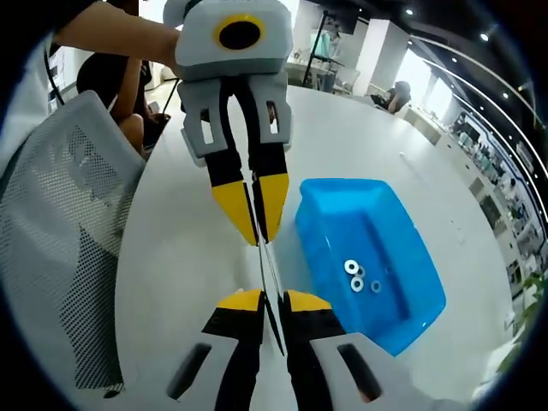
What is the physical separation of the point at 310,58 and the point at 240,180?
1.926 metres

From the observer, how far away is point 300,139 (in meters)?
0.313

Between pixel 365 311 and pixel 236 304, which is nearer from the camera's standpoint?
pixel 236 304

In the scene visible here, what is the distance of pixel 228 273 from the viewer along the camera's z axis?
14.9 centimetres

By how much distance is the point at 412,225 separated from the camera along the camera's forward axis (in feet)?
0.511

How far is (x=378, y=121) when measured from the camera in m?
0.558

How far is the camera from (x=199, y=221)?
0.578 ft

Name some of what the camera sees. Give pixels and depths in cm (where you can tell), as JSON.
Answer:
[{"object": "tweezers", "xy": [266, 282]}, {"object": "container", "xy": [342, 185], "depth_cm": 17.6}]

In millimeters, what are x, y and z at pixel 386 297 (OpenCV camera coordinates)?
(120, 95, 152)

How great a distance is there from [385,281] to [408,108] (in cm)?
316.2

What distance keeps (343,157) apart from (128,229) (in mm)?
343

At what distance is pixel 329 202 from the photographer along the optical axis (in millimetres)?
189

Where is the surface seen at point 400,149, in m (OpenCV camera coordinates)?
(0.372, -0.180, 0.426)

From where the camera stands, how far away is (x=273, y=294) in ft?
0.473

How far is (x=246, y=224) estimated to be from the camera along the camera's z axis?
0.118 metres

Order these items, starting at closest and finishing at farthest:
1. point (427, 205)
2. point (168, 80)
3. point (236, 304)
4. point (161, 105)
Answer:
point (236, 304), point (427, 205), point (161, 105), point (168, 80)

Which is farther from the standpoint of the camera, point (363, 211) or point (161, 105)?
point (161, 105)

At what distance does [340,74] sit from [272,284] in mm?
3567
